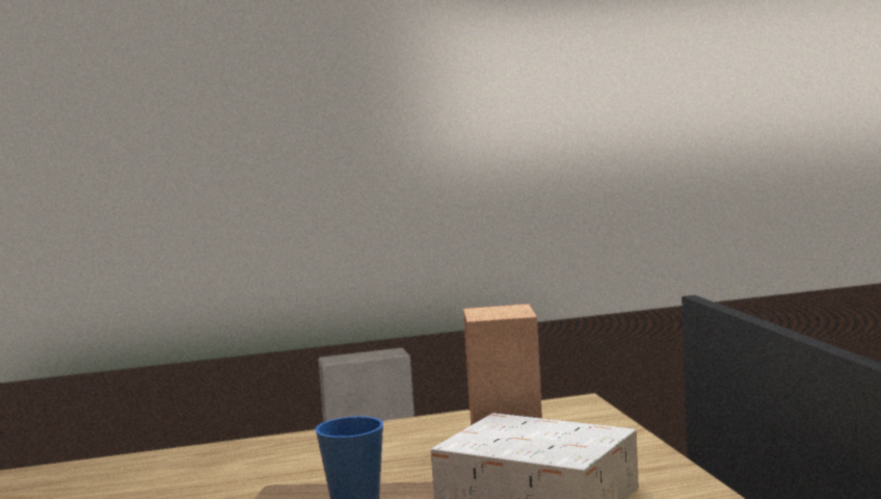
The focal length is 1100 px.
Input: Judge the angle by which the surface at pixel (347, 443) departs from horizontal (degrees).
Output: 83 deg
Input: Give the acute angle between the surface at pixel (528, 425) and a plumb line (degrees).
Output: 90 deg
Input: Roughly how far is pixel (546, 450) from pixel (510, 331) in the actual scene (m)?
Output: 0.176 metres
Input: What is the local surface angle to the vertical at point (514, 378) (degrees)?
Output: 0 deg
